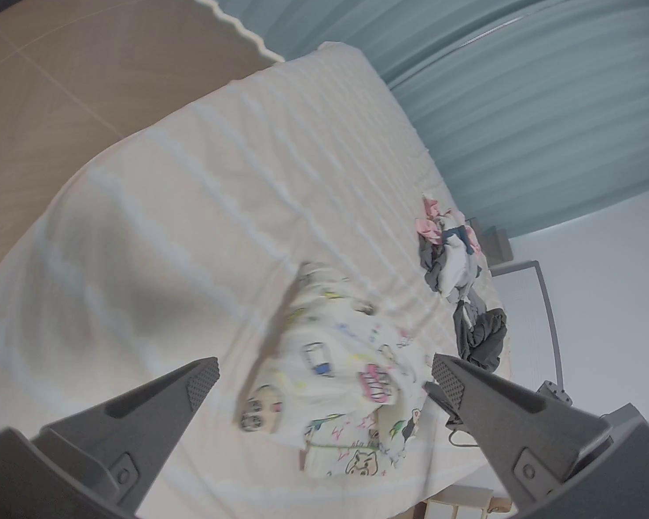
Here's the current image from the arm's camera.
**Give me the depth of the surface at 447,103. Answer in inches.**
41.2 inches

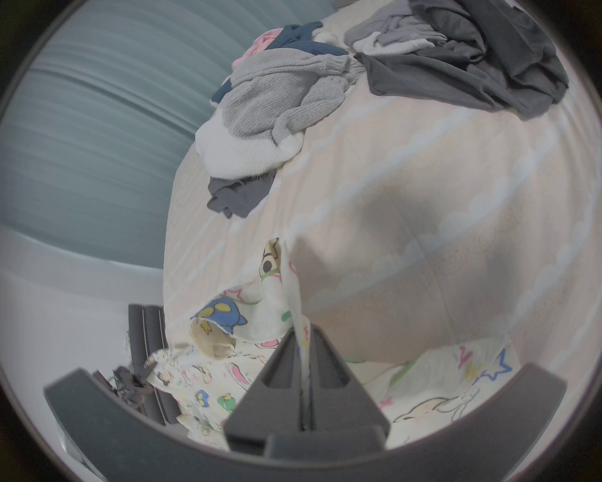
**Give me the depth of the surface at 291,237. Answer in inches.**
6.5 inches

